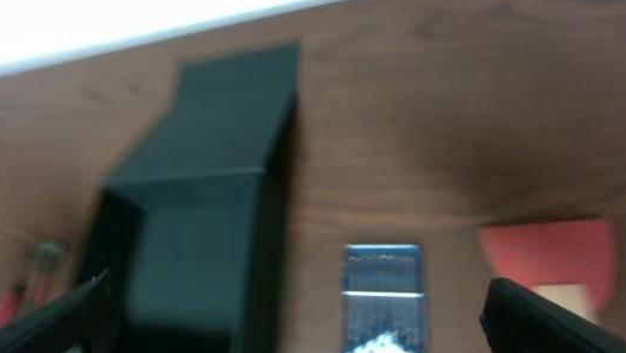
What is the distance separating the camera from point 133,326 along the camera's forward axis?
421 millimetres

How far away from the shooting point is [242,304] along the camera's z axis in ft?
1.030

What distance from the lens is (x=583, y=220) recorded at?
0.346m

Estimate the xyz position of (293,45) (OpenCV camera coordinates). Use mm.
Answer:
(-27, -181, 531)

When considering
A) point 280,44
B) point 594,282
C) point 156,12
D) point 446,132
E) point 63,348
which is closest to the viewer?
point 63,348

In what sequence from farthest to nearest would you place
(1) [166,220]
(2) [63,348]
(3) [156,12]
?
(3) [156,12] → (1) [166,220] → (2) [63,348]

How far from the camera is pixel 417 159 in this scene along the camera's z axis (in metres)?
0.415

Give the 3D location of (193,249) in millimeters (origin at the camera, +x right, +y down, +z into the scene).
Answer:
(-139, 84, 440)

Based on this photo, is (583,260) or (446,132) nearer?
(583,260)

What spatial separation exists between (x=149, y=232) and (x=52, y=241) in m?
0.159

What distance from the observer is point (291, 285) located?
395 mm

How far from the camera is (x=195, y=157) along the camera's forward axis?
410 millimetres

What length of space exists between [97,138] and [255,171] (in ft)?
1.130

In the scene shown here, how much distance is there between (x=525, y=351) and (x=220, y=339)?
1.184 feet

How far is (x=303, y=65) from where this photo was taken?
0.514 m

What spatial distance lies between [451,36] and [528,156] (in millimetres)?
177

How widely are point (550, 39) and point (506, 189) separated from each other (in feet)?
0.613

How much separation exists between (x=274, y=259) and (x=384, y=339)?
0.125 metres

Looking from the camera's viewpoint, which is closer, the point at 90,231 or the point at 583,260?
the point at 583,260

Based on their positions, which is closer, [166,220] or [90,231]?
[90,231]

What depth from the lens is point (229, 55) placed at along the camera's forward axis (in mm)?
560

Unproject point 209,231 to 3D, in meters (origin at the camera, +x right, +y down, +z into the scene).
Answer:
(-0.120, 0.063, 0.443)

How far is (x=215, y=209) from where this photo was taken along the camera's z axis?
0.447 meters
